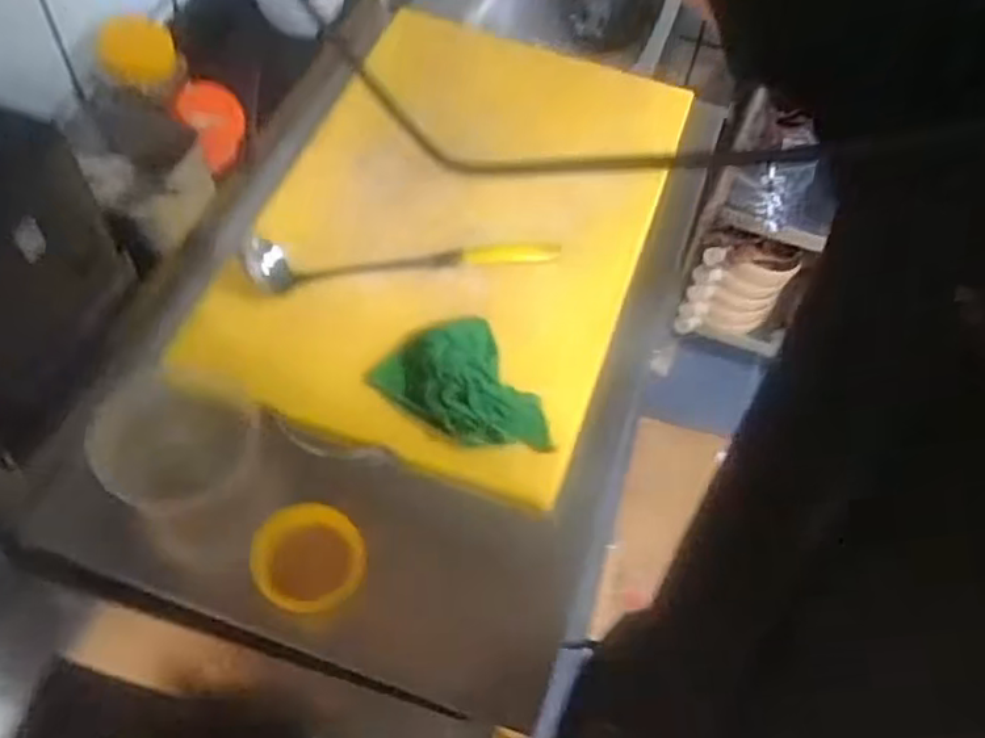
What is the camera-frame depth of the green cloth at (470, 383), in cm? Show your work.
Edge pixels: (367, 375), (554, 447)
Actual span across the view: about 19.0 cm
Span in the image = sqrt((554 - 367)^2 + (447 - 375)^2) = 200 px
Focal length: about 870 px
Distance = focal length * actual span / span in the image = 870 * 19.0 / 200 = 82.7 cm
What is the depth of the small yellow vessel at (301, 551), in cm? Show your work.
Edge pixels: (249, 558), (367, 558)
Actual span across the view: about 10.2 cm
Span in the image = 367 - 249 = 118 px
Distance = focal length * actual span / span in the image = 870 * 10.2 / 118 = 75.2 cm
